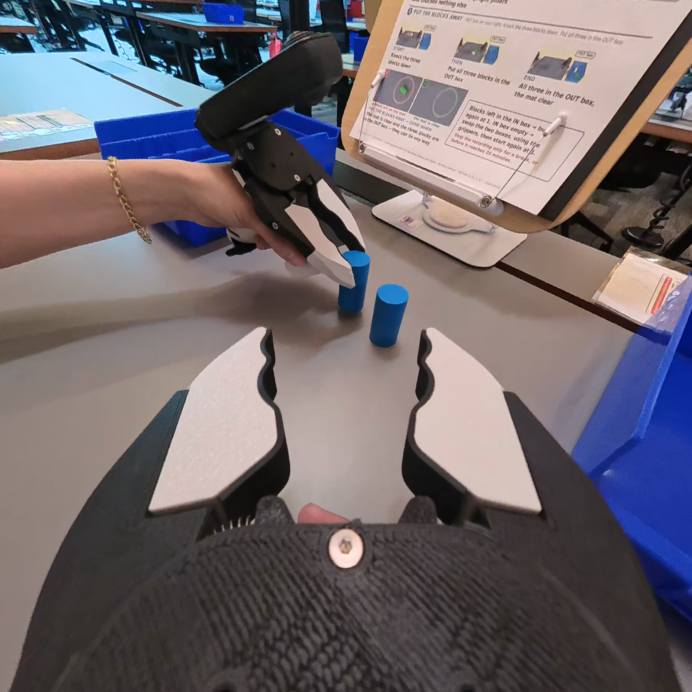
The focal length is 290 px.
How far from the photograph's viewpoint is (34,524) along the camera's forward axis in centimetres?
19.0

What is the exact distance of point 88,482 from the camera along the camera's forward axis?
0.208 metres

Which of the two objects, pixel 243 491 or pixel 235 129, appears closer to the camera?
pixel 243 491

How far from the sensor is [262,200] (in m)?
0.230

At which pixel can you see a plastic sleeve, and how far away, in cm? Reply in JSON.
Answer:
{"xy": [637, 288], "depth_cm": 40.0}

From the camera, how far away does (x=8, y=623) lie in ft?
0.526

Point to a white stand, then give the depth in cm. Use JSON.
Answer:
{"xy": [468, 239], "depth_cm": 45.5}

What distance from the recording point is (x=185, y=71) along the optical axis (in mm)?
3059

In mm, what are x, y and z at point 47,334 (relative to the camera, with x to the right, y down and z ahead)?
(-299, -11, 291)

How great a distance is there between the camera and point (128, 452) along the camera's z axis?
71mm

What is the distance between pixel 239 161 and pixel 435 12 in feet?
1.050

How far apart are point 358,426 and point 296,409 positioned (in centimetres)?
5.6

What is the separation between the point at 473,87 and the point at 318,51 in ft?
0.780

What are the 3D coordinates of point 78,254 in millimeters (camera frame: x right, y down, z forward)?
(-349, -119, 378)

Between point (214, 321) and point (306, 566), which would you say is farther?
point (214, 321)

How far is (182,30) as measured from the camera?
263.7 cm

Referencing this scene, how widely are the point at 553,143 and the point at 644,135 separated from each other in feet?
4.530

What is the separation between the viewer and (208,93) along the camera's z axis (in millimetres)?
903

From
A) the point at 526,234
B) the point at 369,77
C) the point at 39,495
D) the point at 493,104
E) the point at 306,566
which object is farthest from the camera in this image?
the point at 526,234
